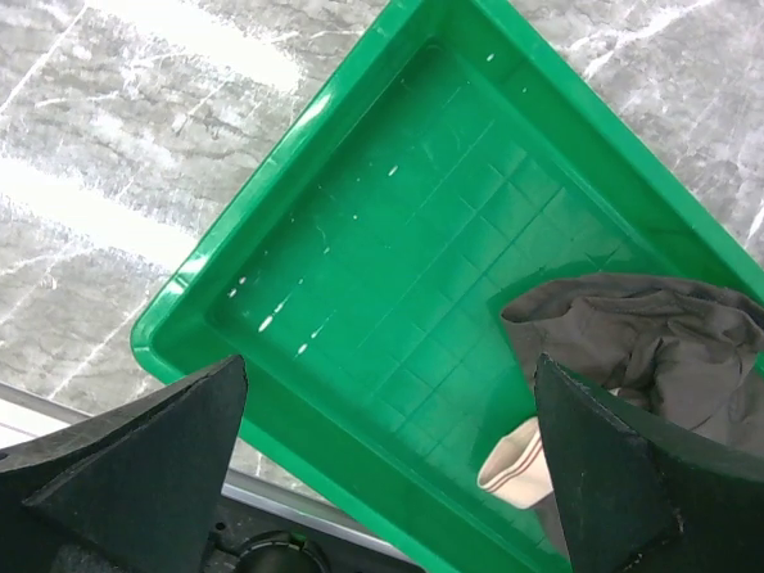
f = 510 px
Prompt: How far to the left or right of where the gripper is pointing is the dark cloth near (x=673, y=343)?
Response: Right: 16.1 cm

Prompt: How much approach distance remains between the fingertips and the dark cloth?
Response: 9.0 cm

